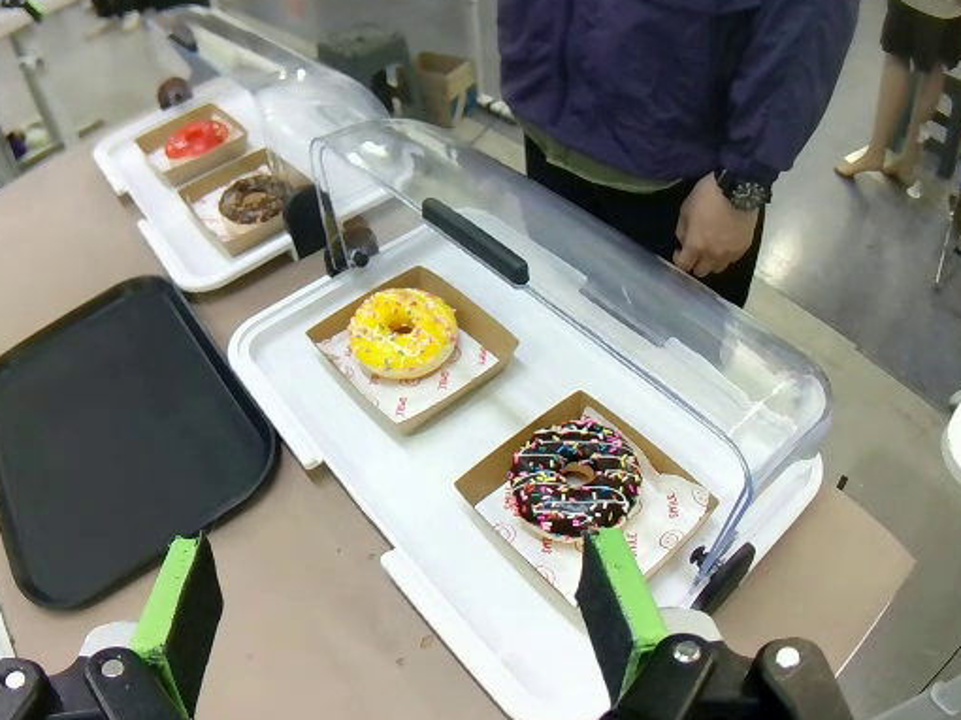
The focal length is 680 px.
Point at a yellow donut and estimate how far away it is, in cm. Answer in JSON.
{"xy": [400, 328], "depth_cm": 58.9}
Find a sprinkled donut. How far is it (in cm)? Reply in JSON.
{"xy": [577, 474], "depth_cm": 45.8}
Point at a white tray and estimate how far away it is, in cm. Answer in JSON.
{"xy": [509, 628], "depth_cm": 42.1}
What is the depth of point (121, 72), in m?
2.894
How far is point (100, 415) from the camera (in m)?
0.593
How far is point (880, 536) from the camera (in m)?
0.431
